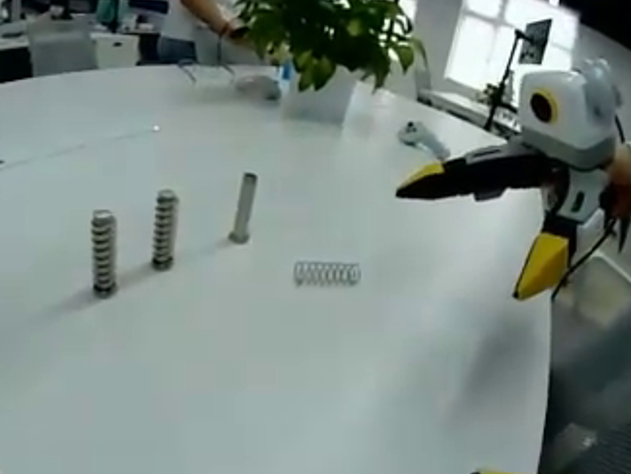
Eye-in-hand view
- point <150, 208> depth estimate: 35.4 cm
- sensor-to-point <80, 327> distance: 21.0 cm
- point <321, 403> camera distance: 21.4 cm
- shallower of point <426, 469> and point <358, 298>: Point <426, 469>
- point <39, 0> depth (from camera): 398.3 cm
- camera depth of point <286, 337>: 25.4 cm
